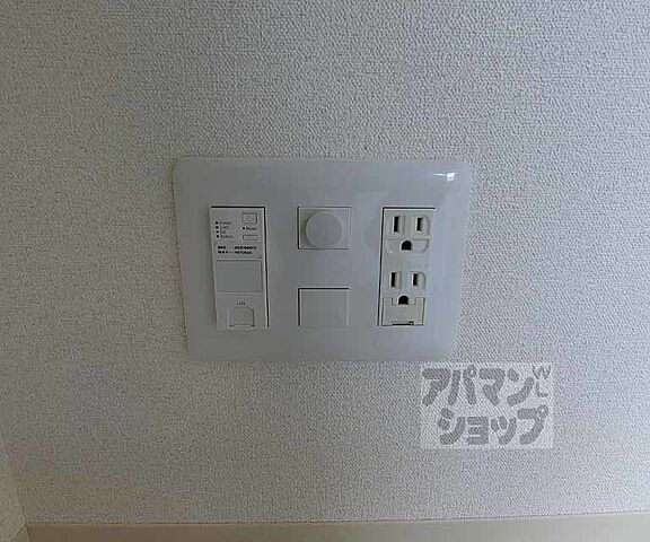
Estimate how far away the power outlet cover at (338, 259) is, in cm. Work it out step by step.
Opposite edges: (178, 259), (462, 259)
Actual size ≈ 15.9 cm
Apparent size = 462 - 178 = 284 px
Focal length ≈ 370 px
Depth = focal length · actual size / apparent size = 370 · 15.9 / 284 = 20.7 cm
